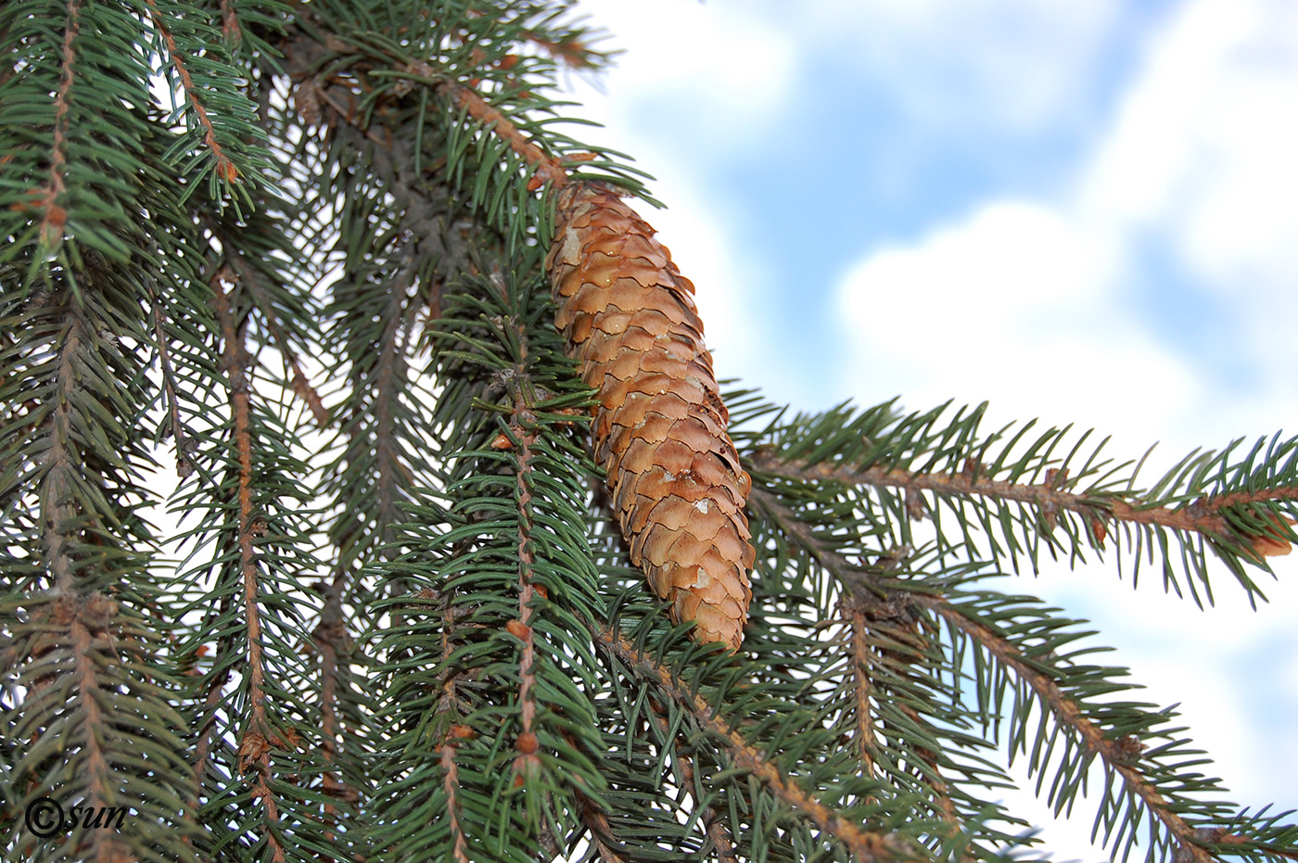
Question: Check: point (335, 184) nearer than 0.2 meters to camera? Return a boolean.
Answer: False

Question: Check: the brown pine cone at (655, 409) nearer than 0.47 meters to camera? Return a boolean.
Answer: True

Question: Check: point (973, 615) nearer than 0.2 meters to camera? Return a boolean.
Answer: False

Question: Check: point (1055, 656) nearer than 0.2 meters to camera? Return a boolean.
Answer: False

Question: Check: point (1287, 450) nearer than 0.2 meters to camera? Return a boolean.
Answer: False

Question: Estimate the true distance between the brown pine cone at (655, 409) and point (335, 184). Answer in a sentence.
Answer: The brown pine cone at (655, 409) and point (335, 184) sit about 0.162 meters from each other.

